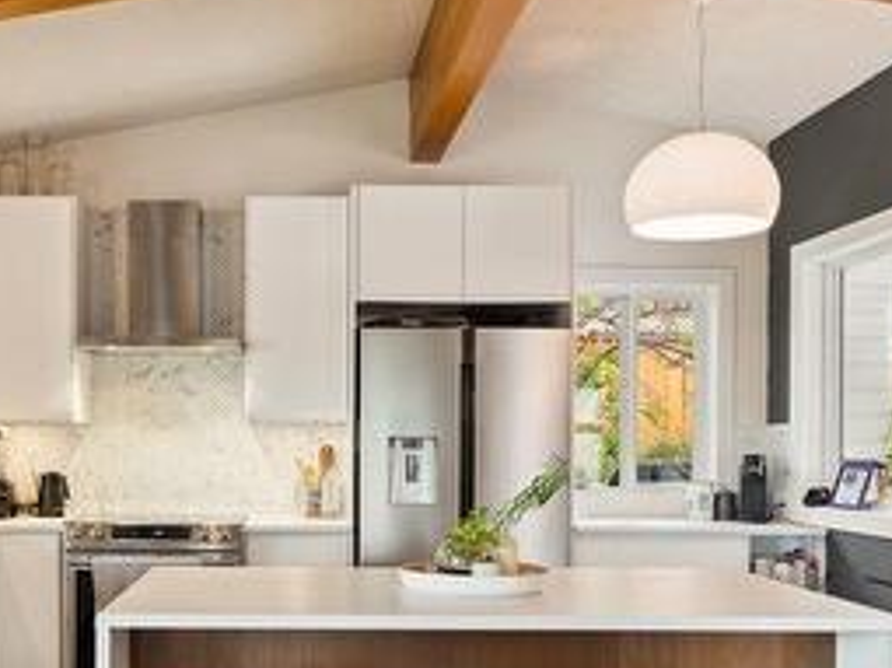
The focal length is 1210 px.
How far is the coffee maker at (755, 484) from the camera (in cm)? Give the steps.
Endpoints: (753, 453), (753, 522)
Real size: about 31.4 cm
Size in pixels = 522 - 453 = 69 px
Depth = focal length * real size / size in pixels = 1210 * 31.4 / 69 = 550.6 cm
